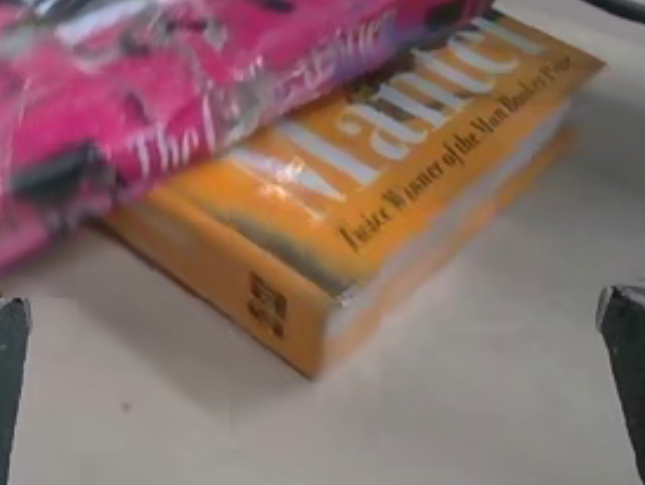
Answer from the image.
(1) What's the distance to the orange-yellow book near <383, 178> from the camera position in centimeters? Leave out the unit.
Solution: 23.8
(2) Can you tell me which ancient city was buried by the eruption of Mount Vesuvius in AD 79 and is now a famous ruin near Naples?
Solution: Pompeii
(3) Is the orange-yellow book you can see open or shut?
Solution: It's shut
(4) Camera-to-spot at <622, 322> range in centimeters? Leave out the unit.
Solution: 10.2
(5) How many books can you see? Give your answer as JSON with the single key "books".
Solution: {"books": 2}
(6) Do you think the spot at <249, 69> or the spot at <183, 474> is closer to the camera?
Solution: spot at <183, 474>
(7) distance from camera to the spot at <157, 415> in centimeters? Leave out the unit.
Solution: 20.0
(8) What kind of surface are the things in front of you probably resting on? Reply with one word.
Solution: Table
